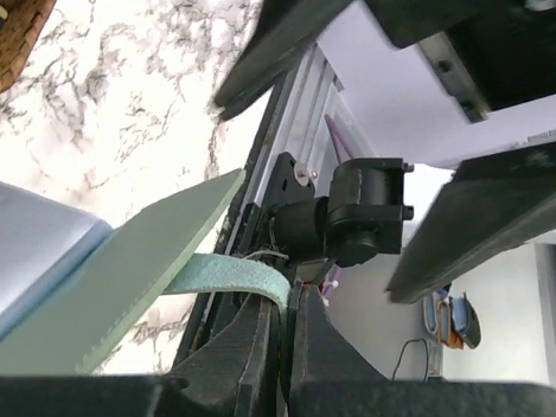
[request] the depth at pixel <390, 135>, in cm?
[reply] 74.2
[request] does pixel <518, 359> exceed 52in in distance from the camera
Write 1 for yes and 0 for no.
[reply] 1
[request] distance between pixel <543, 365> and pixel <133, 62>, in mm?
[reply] 2233
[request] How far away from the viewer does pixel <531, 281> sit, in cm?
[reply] 221.8
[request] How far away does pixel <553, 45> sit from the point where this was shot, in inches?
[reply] 5.8
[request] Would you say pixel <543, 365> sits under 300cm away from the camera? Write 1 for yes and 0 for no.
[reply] 1
